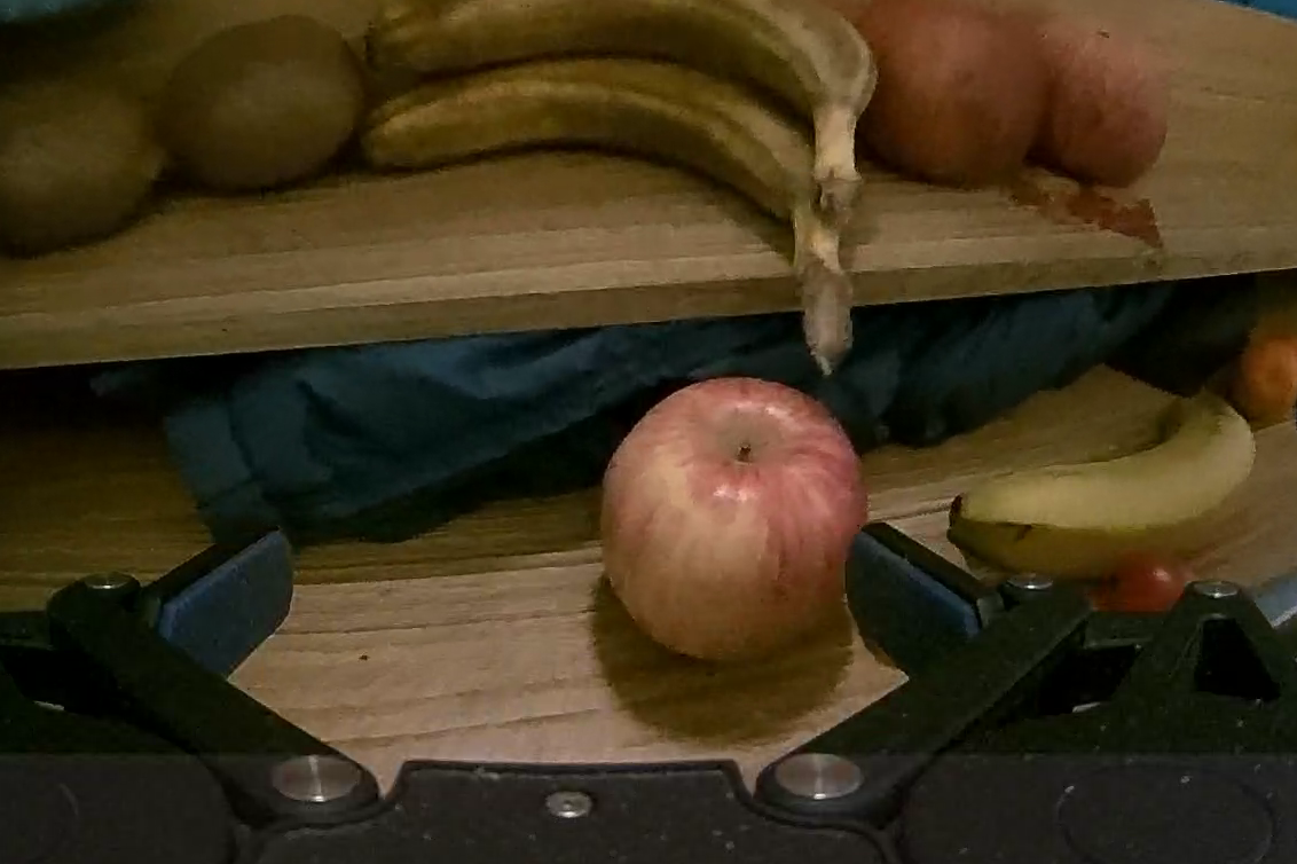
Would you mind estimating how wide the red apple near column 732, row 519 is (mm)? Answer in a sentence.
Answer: For the red apple near column 732, row 519, the width is 58 mm.
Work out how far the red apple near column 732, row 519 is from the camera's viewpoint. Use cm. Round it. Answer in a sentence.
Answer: The z-distance from the camera to the red apple near column 732, row 519 is 17 cm.
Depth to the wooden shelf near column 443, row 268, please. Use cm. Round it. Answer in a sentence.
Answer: The z-distance from the camera to the wooden shelf near column 443, row 268 is 21 cm.
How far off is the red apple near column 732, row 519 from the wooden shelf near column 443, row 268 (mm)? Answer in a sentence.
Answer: Measured in 3D, the distance from the wooden shelf near column 443, row 268 to the red apple near column 732, row 519 is 95 mm.
